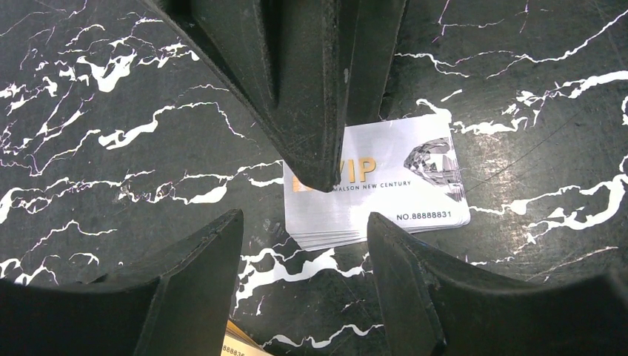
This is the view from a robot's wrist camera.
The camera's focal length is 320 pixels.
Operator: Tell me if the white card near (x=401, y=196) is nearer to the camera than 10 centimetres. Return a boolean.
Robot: false
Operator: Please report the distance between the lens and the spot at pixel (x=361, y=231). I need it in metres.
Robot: 0.162 metres, roughly.
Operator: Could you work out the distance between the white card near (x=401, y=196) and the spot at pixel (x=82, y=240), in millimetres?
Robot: Roughly 218 millimetres in a straight line.
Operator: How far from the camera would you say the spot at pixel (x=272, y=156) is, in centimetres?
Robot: The depth is 19.0 centimetres.
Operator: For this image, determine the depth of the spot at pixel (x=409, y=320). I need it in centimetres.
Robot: 8.8 centimetres.
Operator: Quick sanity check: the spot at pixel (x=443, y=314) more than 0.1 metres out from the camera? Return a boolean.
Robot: false
